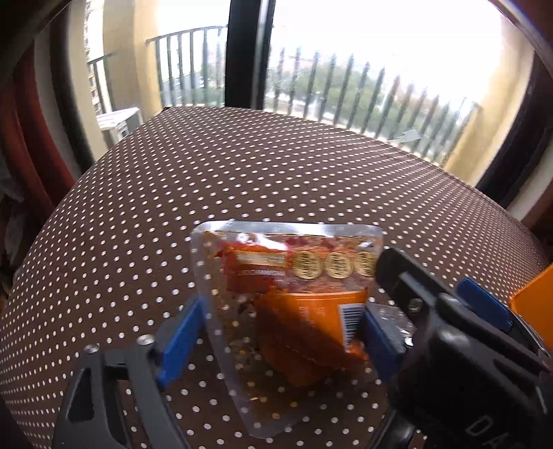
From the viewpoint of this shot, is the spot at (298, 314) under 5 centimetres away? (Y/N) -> N
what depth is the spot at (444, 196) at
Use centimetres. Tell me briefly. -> Roughly 22.3 centimetres.
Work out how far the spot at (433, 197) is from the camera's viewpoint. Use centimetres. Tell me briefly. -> Somewhere near 21.3 centimetres.
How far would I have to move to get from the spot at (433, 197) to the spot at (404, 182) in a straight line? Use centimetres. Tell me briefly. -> Close to 4.5 centimetres.
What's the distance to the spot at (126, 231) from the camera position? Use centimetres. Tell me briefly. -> Maybe 13.6 centimetres.
